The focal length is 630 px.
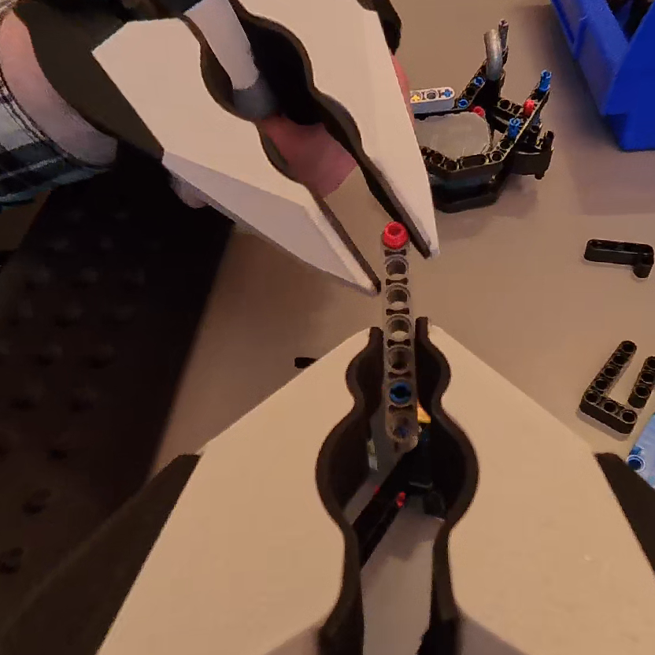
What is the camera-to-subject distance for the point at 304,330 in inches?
11.76

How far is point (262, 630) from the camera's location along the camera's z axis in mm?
67

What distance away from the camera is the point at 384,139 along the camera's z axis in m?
0.159

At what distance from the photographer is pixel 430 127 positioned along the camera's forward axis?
0.328m

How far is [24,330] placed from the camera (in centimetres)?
29.1

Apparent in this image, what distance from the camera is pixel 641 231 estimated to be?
0.313 m

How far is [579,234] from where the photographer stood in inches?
12.46
